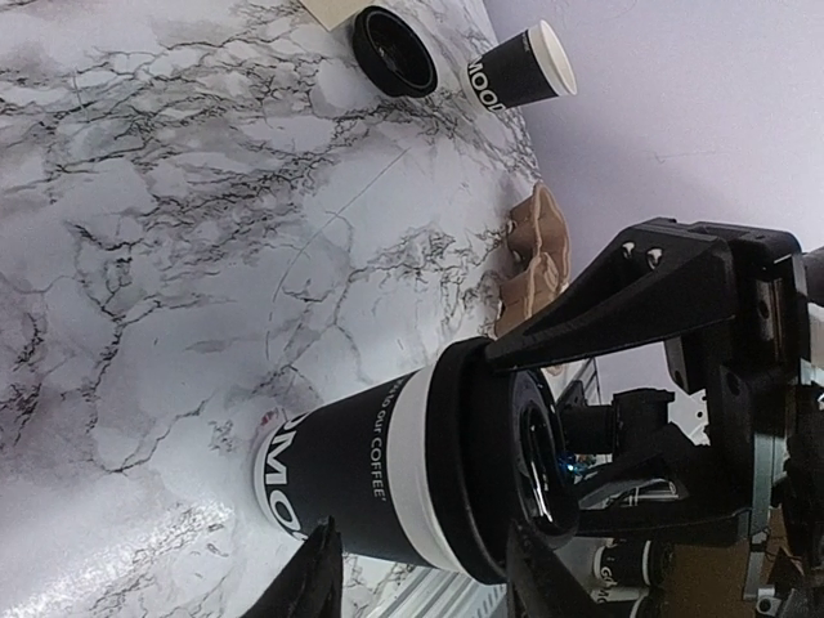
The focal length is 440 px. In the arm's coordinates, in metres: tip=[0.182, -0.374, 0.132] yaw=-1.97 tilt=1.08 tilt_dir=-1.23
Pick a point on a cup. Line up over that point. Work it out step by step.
Cup: pixel (528, 70)
Going straight down, the gripper lands at: (197, 477)
Gap right in the picture ≈ 0.245 m
Gap up in the picture ≈ 0.354 m
Picture right, in the arm's axes = (cos(yaw), sin(yaw)) = (cos(-1.97), sin(-1.97)) = (-0.389, -0.921)
Picture up, in the arm's axes = (-sin(yaw), cos(yaw)) = (0.921, -0.389)
Move = gap right × picture right + gap up × picture up = 0.245 × (-0.389, -0.921) + 0.354 × (0.921, -0.389) = (0.231, -0.363) m
Goal = tip + move = (0.182, -0.374) + (0.231, -0.363) = (0.413, -0.737) m
Length of the move = √(0.231² + (-0.363)²) = 0.430 m
Lined up already (within 0.02 m)? 0.430 ≥ 0.02, so no
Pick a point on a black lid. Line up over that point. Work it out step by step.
Black lid: pixel (384, 63)
Going straight down, the gripper lands at: (197, 477)
Gap right in the picture ≈ 0.094 m
Gap up in the picture ≈ 0.273 m
Picture right, in the arm's axes = (cos(yaw), sin(yaw)) = (cos(-1.97), sin(-1.97)) = (-0.389, -0.921)
Picture up, in the arm's axes = (-sin(yaw), cos(yaw)) = (0.921, -0.389)
Move = gap right × picture right + gap up × picture up = 0.094 × (-0.389, -0.921) + 0.273 × (0.921, -0.389) = (0.215, -0.193) m
Goal = tip + move = (0.182, -0.374) + (0.215, -0.193) = (0.397, -0.567) m
Length of the move = √(0.215² + (-0.193)²) = 0.289 m
Lined up already (within 0.02 m)? 0.289 ≥ 0.02, so no
